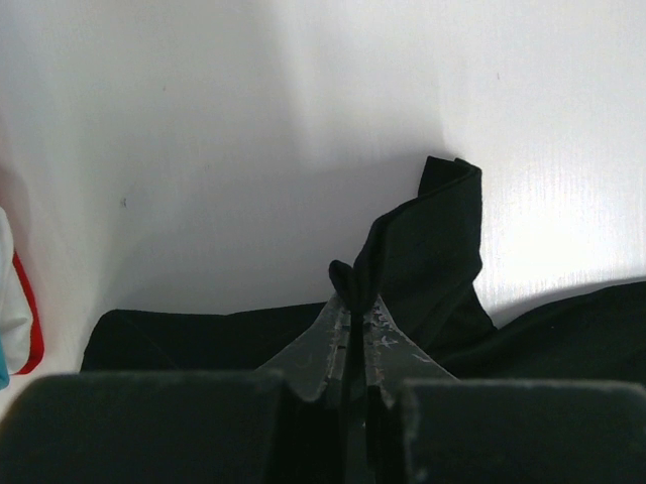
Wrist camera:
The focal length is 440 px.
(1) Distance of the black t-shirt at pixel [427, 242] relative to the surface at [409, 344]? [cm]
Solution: 12cm
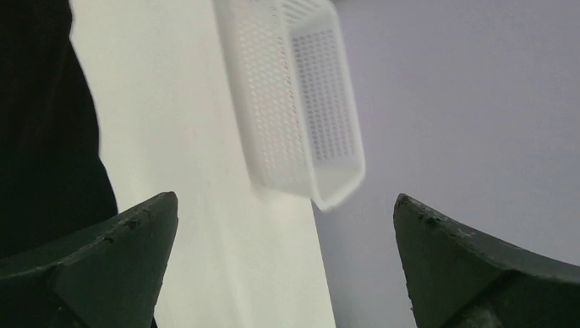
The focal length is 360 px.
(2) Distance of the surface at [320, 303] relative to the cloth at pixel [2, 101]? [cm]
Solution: 60cm
